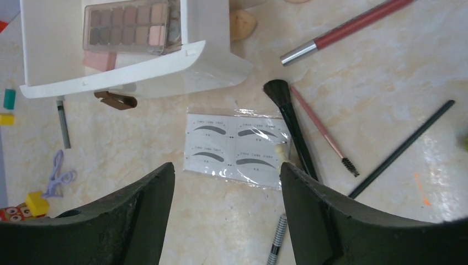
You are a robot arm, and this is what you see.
Which of left or right would make the claim 'the black brush at (x=275, y=88) isn't on the gripper's ___' the truth, judging by the camera view? -> left
Panning a tight window horizontally from the eyeshadow palette at (x=129, y=26) toward the black brush at (x=275, y=88): is that a pan to the right or left? -> right
Swiping the eyeshadow palette at (x=129, y=26) toward the gripper: left or right, from the camera's view? -> right
Compared with the eyeshadow palette at (x=129, y=26), does the black brush at (x=275, y=88) have more room between it and the photo's top edge? -> yes
